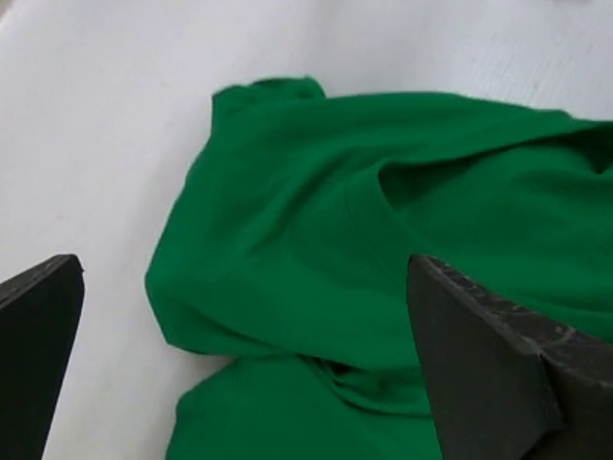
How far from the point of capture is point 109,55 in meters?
0.486

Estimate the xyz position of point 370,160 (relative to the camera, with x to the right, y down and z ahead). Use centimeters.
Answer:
(3.2, -3.6, 30.6)

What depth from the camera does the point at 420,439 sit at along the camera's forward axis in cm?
26.4

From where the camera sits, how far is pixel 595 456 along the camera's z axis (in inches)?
2.73

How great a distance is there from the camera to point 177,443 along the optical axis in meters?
0.331

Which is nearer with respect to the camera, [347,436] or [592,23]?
[347,436]

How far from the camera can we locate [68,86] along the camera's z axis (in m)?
0.488

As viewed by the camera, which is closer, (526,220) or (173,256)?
(526,220)

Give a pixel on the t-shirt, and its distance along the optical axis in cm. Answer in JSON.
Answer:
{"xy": [367, 249], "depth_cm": 27.7}

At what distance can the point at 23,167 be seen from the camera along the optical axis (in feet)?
1.542

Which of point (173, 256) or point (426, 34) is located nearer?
point (173, 256)

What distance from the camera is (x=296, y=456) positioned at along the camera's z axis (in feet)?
0.935

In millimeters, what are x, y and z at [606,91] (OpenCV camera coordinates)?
(175, -81, 359)

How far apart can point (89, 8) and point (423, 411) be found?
445 millimetres

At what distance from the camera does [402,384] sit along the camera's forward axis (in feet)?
0.889

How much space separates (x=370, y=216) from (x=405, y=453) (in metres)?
0.103

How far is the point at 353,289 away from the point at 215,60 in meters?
0.249
